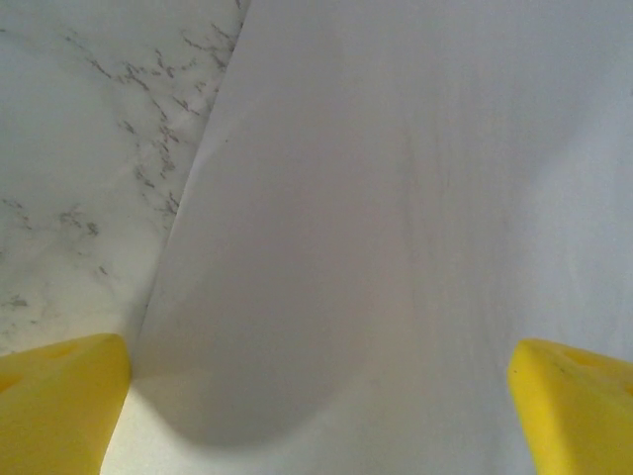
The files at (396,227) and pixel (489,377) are 2.6 inches apart.
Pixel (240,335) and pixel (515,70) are 4.9 inches apart.
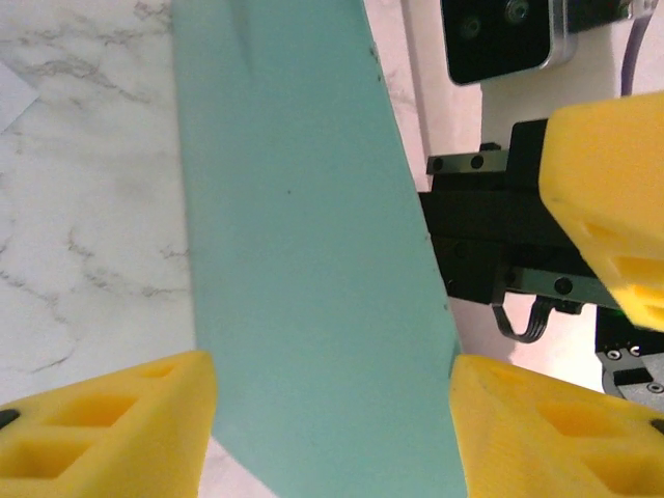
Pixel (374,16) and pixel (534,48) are 17.8 inches apart.
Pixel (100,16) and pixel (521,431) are 12.0 inches apart.
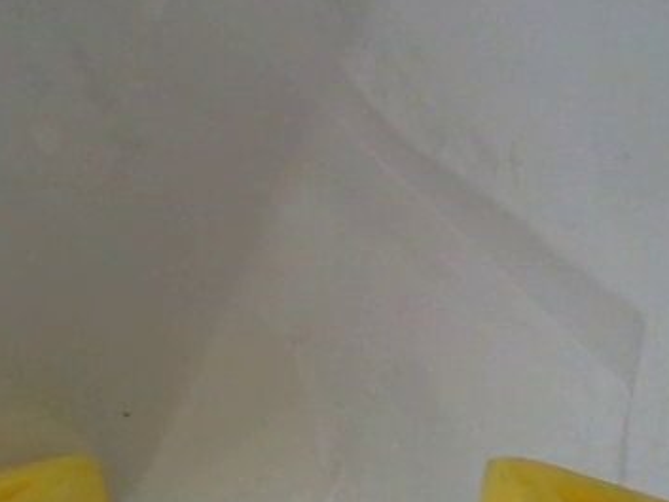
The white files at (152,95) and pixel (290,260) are 1.1 inches apart.
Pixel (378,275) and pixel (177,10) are 1.7 inches apart.
